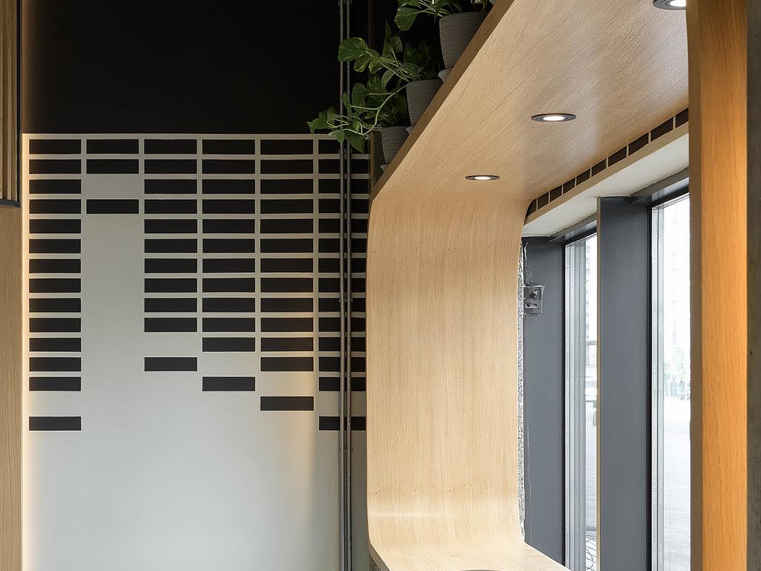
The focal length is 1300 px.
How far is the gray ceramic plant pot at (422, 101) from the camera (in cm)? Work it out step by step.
Edge pixels: (439, 78), (410, 124)
Physical span ≈ 13.0 cm
Span in the image = √((439 - 410)² + (124 - 78)²) = 54 px
Distance from the camera = focal length × physical span / span in the image = 1300 × 13.0 / 54 = 313.0 cm
